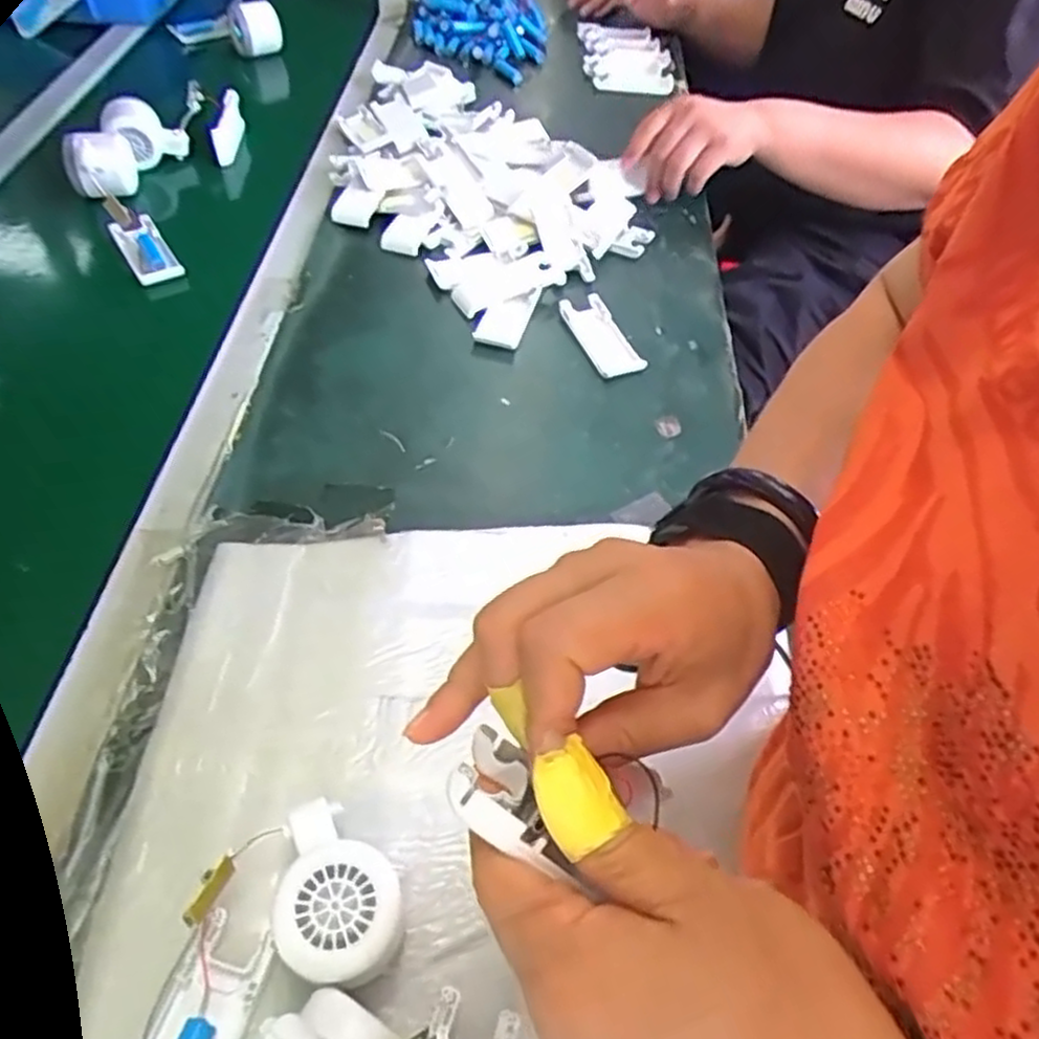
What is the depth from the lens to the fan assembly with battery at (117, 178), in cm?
75.5
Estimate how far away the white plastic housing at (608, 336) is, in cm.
70.0
